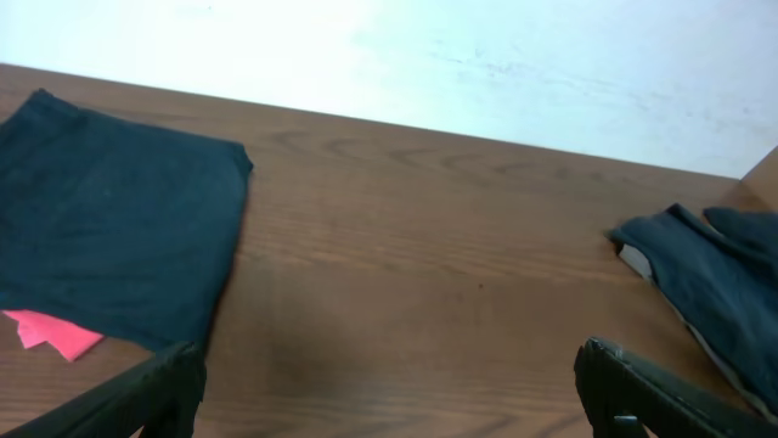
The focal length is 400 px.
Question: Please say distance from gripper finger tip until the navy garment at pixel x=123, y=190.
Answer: 41 centimeters.

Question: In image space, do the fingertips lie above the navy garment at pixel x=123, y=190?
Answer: No.

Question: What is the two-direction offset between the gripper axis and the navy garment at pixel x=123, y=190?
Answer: Left by 27 centimeters, then down by 8 centimeters.

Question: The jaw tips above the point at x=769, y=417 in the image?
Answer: Yes.

